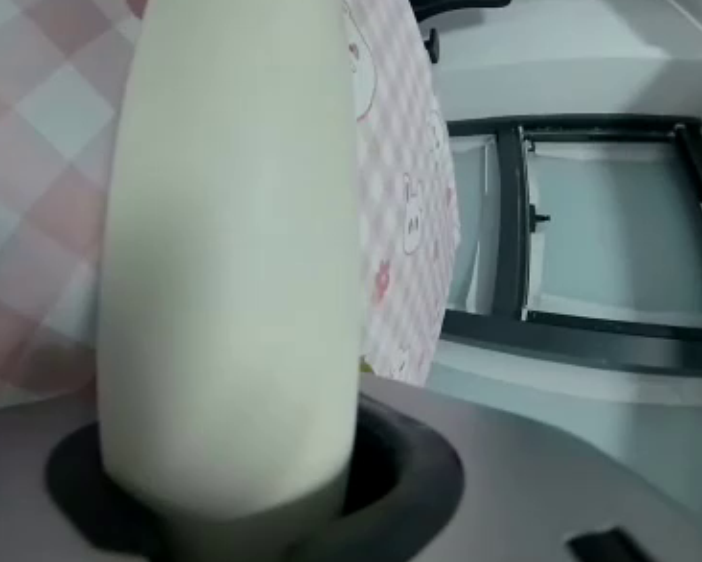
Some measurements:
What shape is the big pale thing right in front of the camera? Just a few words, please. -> Long, smooth and rounded, like a cylinder
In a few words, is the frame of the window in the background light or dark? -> Dark
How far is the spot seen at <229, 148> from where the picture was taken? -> Around 1.8 inches.
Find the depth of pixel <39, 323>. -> Around 1.8 inches.
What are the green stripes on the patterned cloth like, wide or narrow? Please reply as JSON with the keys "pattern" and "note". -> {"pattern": "pink and white checks", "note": "The cloth doesn't have green stripes; it is checked in pink and white."}
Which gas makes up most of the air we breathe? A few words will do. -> Nitrogen
